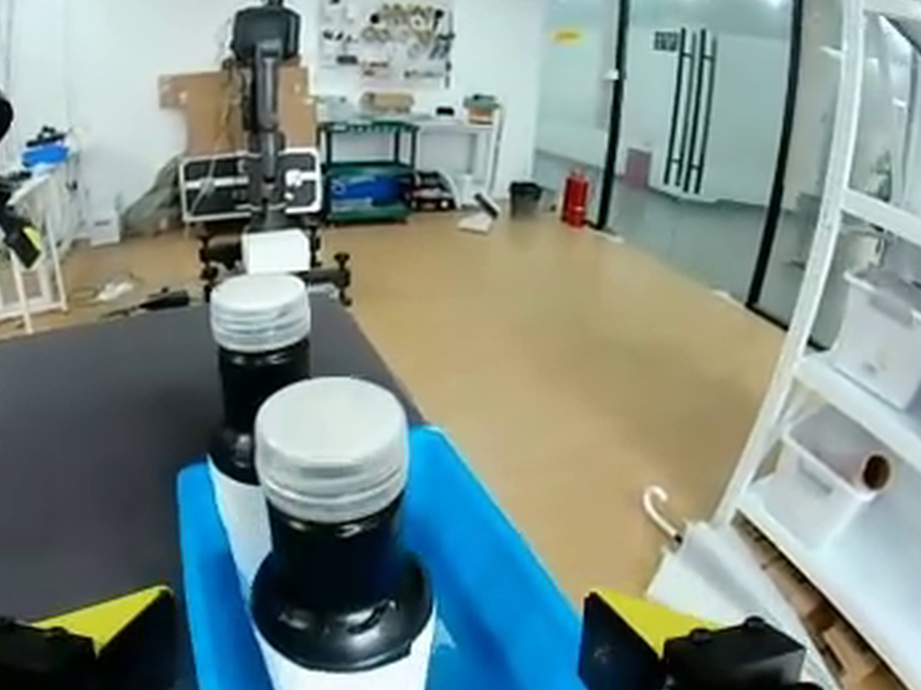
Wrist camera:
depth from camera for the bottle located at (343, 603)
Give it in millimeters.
around 158 mm

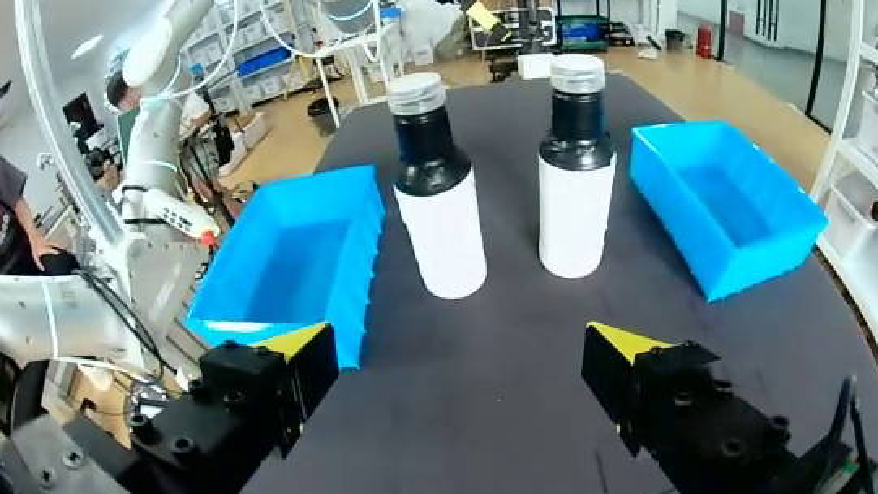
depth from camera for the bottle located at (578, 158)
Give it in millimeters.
around 242 mm

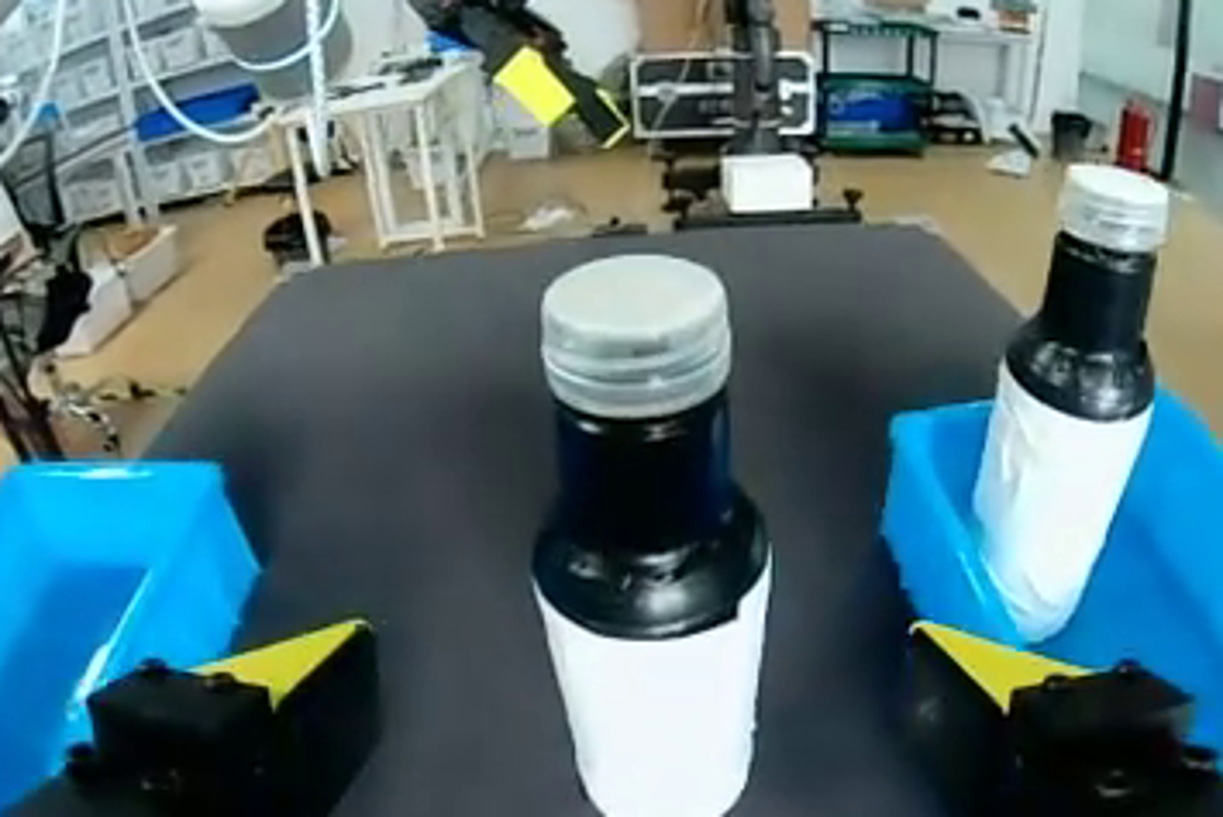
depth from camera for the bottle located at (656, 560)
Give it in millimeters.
around 164 mm

